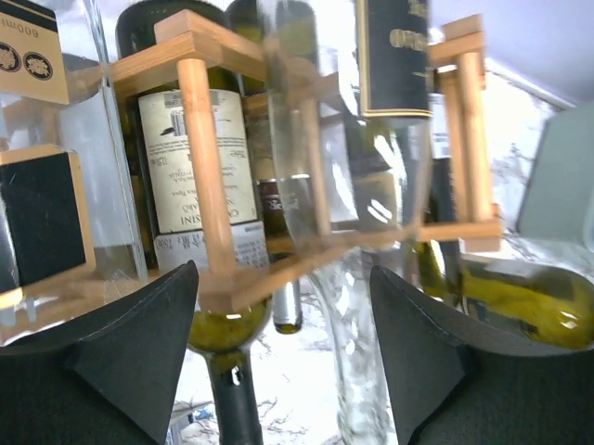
Which way should the end effector shift to line up with the rack near (206, 158), left or right? Return JSON.

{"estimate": "left"}

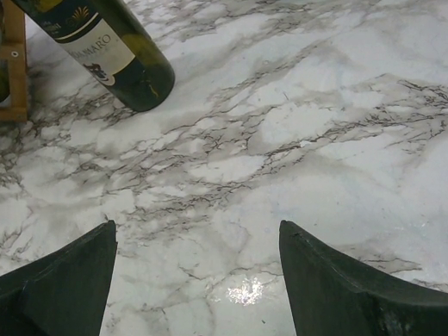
Which way should the end effector shift to line up with the labelled green bottle near (103, 46), left or right? Return JSON.

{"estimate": "left"}

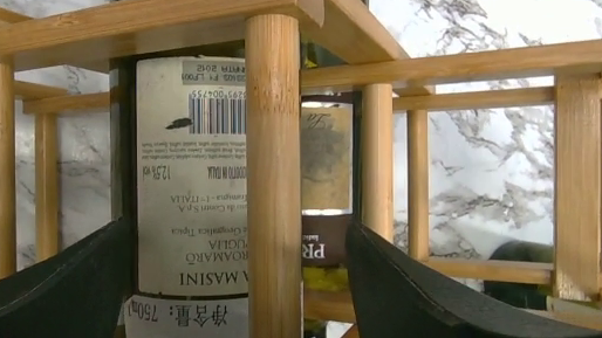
Which way should the end effector shift to line up with the rack post near (273, 193), left or right? Return JSON.

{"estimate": "right"}

